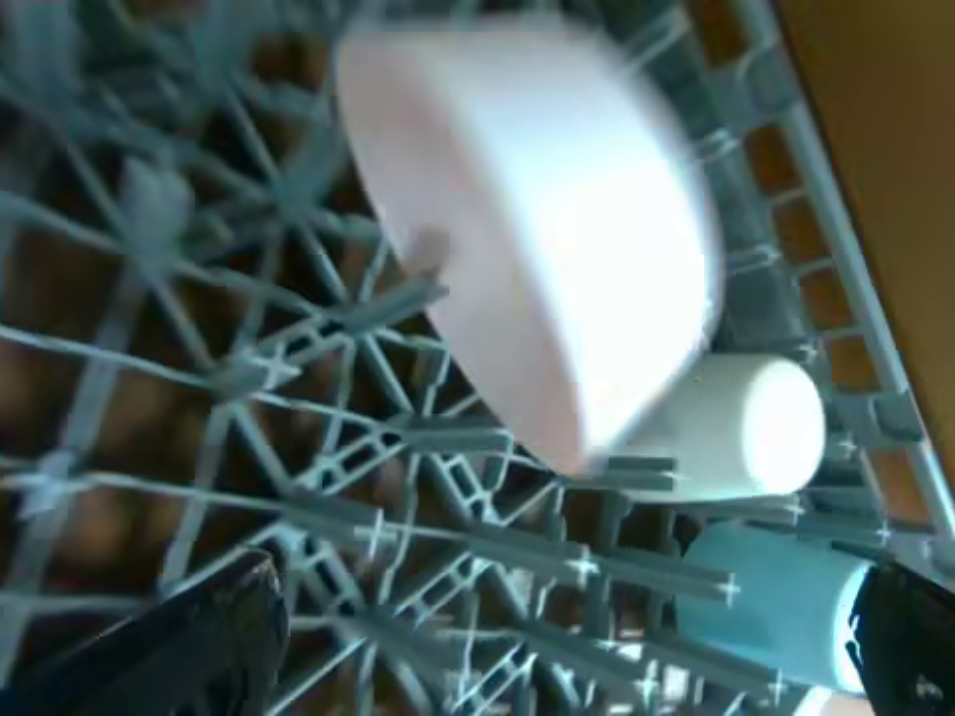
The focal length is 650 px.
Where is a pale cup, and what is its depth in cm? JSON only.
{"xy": [747, 428], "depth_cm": 25.2}
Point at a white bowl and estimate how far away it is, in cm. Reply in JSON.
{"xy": [538, 259], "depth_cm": 13.1}
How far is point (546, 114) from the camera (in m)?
0.14
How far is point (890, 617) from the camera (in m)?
0.09
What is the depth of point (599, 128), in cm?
14.3
